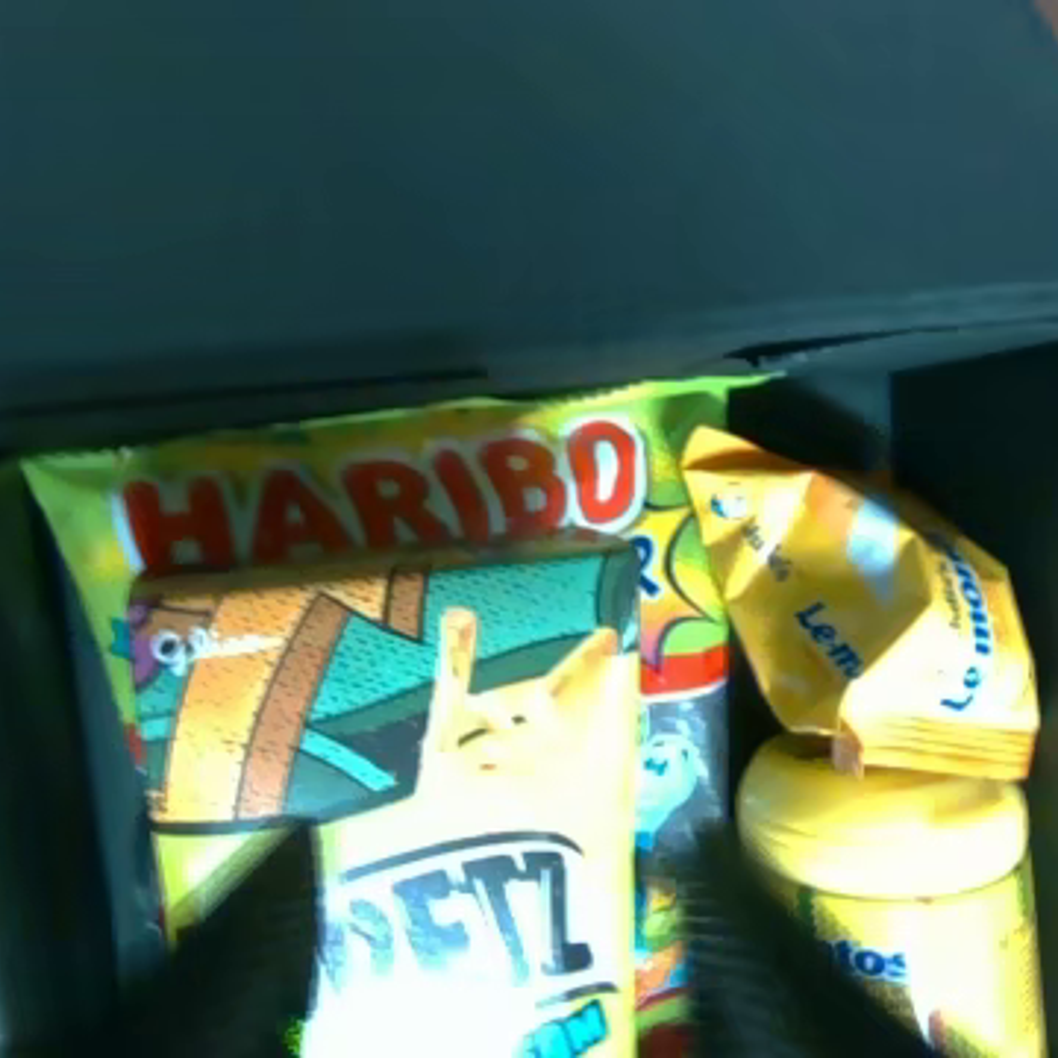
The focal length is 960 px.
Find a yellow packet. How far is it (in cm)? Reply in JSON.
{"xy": [871, 601], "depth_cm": 17.7}
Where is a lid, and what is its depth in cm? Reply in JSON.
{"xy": [283, 192], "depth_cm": 13.2}
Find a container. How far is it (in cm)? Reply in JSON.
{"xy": [889, 856], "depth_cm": 17.9}
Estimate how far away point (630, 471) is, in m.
0.202
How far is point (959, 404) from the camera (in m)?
0.206
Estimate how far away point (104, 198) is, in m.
0.127
